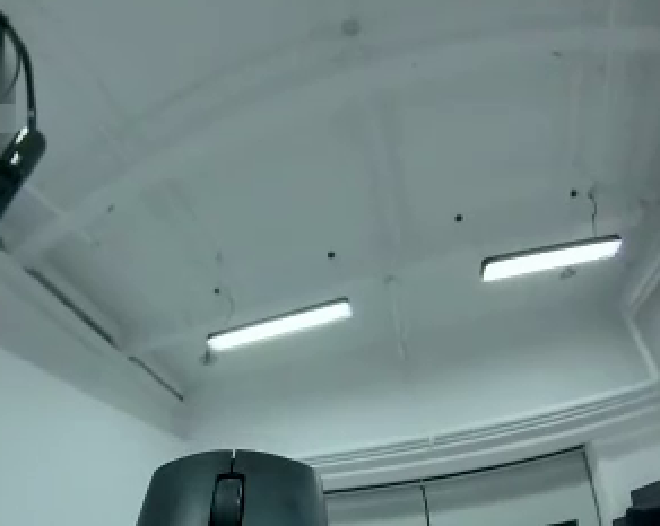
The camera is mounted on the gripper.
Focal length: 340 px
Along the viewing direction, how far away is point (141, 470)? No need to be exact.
2.5 metres
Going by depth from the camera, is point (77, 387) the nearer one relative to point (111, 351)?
yes
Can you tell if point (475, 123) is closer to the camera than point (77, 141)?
no
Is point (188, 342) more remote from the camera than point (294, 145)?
yes
